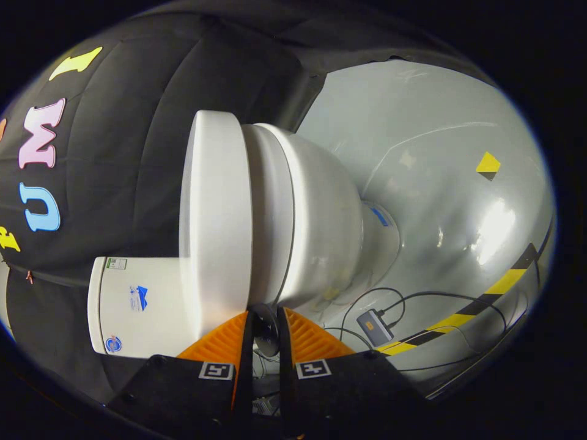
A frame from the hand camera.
Give the 3D distance separating the smooth white toilet lid seen at 215,220 and the spot at 123,224. Give it in cm. Roughly is fine. 93
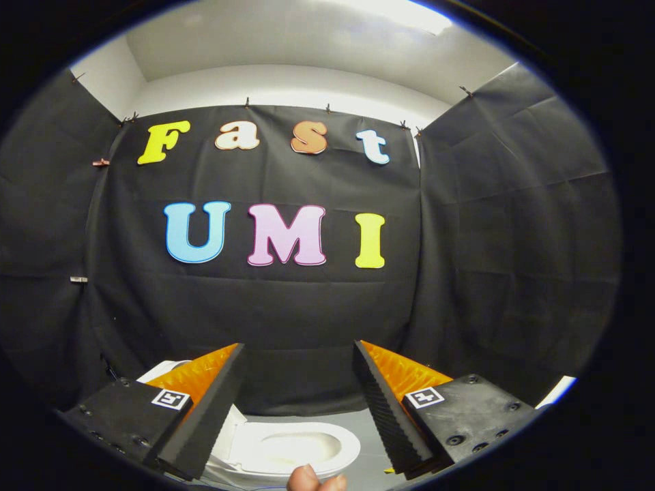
Give the 3D distance separating the spot at 355,314 and the spot at 187,142. Give it in cm. Roughly is fine. 138
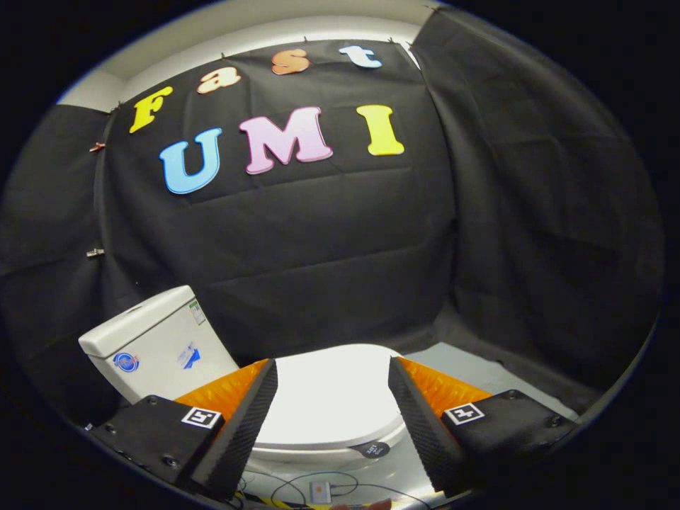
Give the 3D distance separating the white cistern seen at 158,346 and the spot at 441,281. Give it in cm. Roughly is fine. 112
